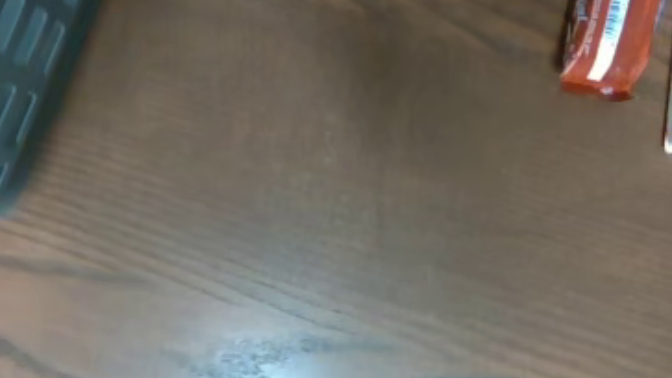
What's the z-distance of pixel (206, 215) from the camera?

about 34.4 cm

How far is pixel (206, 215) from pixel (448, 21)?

about 17.8 cm

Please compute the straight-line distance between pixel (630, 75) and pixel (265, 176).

about 21.0 cm

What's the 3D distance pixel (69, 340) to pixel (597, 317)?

about 30.2 cm

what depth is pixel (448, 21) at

about 35.0 cm

